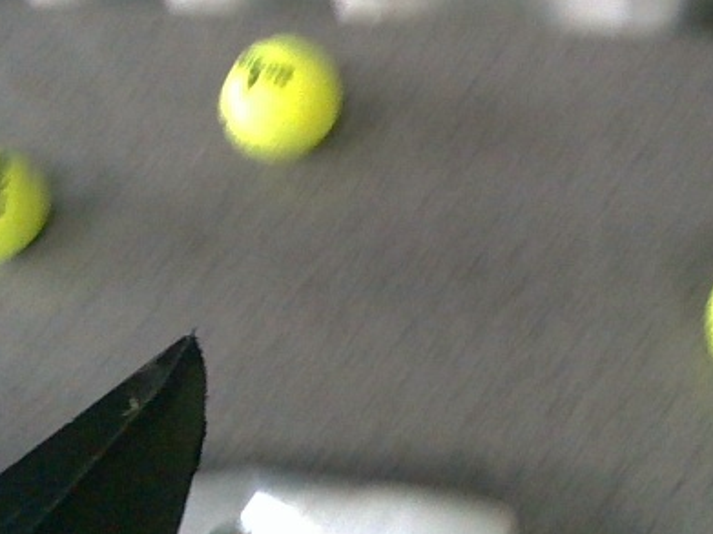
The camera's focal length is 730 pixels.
Prompt: how far in front of the tool tip is the yellow ball @ (279, 99), along the approach
Response: 31.6 centimetres

Prompt: How far must I translate sideways so my jaws align with the yellow ball @ (279, 99)?
Response: left by 9.5 centimetres

